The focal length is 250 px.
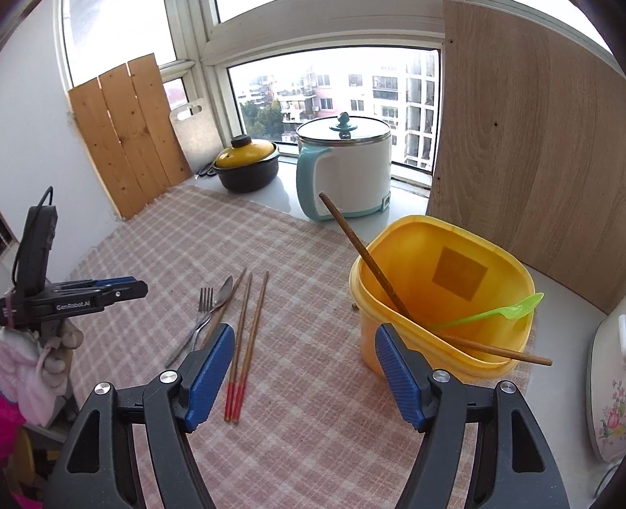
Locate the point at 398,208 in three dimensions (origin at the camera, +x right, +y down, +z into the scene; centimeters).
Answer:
(16.7, -9.0, 45.7)

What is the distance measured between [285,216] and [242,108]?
50.8 centimetres

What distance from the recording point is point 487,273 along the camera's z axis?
18.7 centimetres

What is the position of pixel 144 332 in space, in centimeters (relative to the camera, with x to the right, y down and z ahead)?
(-26.4, 12.0, 30.9)

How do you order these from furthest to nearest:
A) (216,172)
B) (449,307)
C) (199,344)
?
1. (216,172)
2. (199,344)
3. (449,307)

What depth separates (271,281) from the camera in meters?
0.36

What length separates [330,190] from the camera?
396 mm

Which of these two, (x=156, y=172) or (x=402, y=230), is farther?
(x=156, y=172)

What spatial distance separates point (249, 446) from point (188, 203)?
55.8cm

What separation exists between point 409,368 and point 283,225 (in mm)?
392

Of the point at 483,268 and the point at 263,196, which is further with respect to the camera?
the point at 263,196

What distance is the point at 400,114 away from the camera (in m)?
0.46

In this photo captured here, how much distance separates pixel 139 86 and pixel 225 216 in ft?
1.59

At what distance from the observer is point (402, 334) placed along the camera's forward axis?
5.55 inches

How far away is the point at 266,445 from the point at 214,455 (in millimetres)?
63

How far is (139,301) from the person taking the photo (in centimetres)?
35.4

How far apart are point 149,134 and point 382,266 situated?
2.333ft

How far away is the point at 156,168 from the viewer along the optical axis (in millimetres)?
598

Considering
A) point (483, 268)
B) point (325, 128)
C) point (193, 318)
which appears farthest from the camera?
point (325, 128)

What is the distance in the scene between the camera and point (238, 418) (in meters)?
0.22

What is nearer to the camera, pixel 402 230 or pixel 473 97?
pixel 402 230

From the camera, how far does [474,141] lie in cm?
29.6

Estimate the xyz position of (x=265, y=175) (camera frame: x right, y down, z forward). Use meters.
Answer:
(-0.108, -0.183, 0.546)
